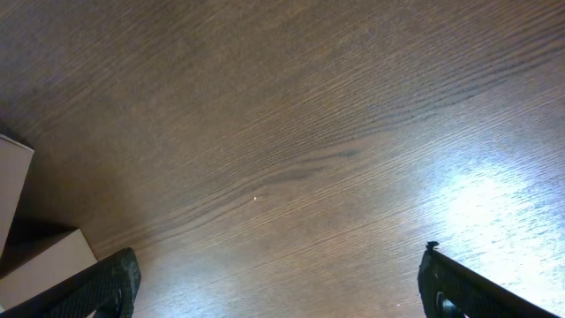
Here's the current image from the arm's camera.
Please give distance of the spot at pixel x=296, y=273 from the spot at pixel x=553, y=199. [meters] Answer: 0.258 m
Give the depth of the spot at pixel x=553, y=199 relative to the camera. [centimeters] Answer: 26.2 cm
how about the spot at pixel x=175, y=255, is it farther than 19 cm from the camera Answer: yep
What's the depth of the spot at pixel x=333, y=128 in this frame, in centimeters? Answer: 26.8 cm
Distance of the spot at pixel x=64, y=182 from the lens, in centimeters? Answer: 32.5 cm
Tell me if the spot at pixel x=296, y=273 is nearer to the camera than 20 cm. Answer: nope
